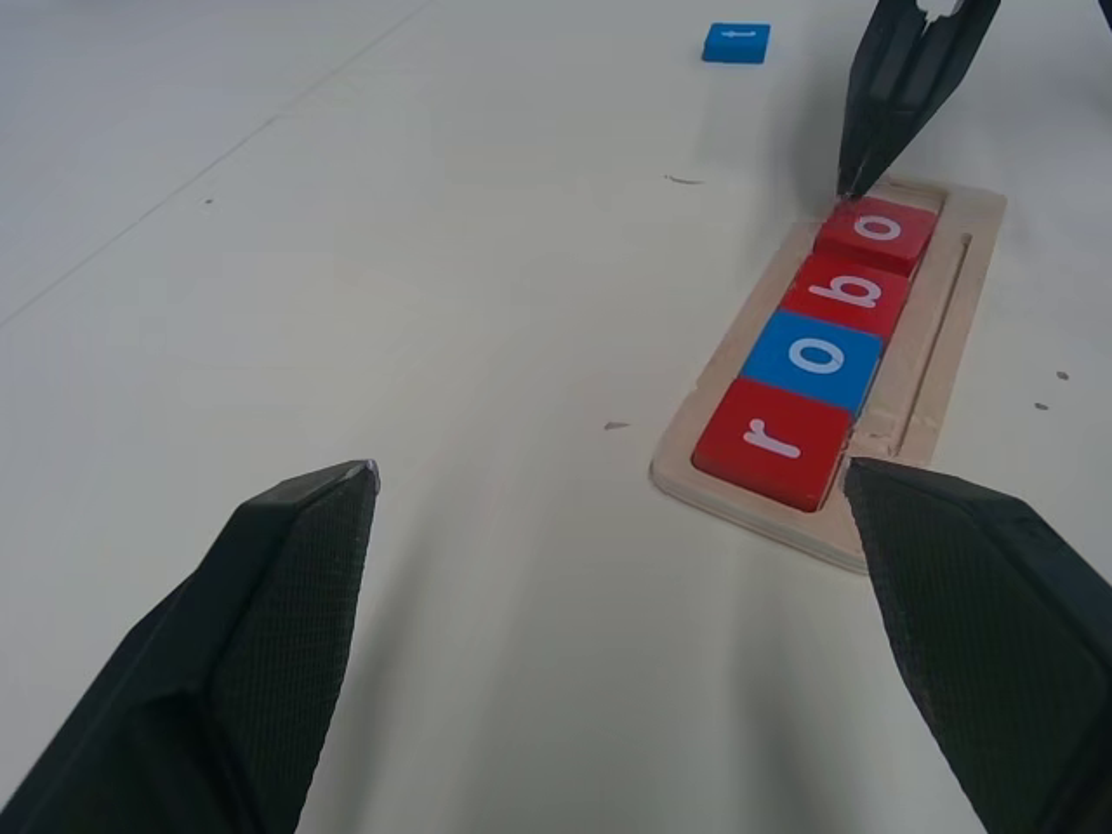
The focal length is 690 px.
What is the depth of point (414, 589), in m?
0.158
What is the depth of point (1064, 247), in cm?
22.6
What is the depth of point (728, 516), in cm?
16.6
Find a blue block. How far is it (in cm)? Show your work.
Pixel: (808, 357)
Endpoints: (757, 338), (873, 377)
Apparent size = √((873 - 757)² + (377 - 338)²) = 122 px
True size ≈ 3.2 cm
Depth = focal length · true size / apparent size = 690 · 3.2 / 122 = 18.1 cm
